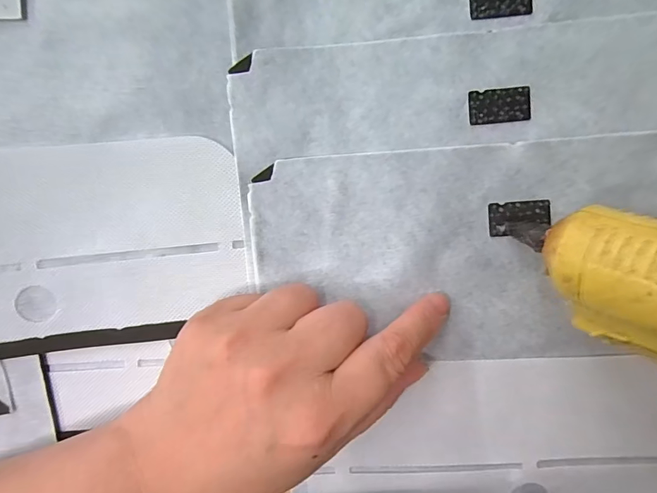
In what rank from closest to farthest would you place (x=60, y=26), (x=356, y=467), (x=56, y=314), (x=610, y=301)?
(x=610, y=301) < (x=60, y=26) < (x=56, y=314) < (x=356, y=467)

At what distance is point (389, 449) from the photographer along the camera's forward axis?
0.222 metres

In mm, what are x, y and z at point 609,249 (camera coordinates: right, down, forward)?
(99, 0, 155)

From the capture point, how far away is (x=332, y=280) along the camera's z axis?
211 mm

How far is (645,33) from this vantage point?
201 mm

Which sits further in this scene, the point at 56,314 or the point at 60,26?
the point at 56,314

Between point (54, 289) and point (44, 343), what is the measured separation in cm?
3.0

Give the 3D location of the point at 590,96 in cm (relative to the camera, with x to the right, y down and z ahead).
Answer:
(12.3, -7.1, 20.2)

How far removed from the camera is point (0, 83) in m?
0.180

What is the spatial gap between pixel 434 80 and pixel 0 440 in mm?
278

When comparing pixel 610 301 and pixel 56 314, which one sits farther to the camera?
pixel 56 314

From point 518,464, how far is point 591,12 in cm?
22.1

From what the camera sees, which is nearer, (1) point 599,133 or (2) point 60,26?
(2) point 60,26

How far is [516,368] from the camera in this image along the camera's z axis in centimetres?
21.4

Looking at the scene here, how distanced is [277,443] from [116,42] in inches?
7.33

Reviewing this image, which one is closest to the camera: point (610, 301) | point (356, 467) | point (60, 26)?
point (610, 301)

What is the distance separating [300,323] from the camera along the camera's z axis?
17.9cm

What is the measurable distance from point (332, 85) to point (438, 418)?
0.563 ft

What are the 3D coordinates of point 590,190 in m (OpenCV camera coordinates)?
(0.123, -0.027, 0.205)

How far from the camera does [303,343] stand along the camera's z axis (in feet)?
0.559

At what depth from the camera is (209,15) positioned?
0.190m

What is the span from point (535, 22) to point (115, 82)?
0.659 feet

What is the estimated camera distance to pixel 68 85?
0.186m
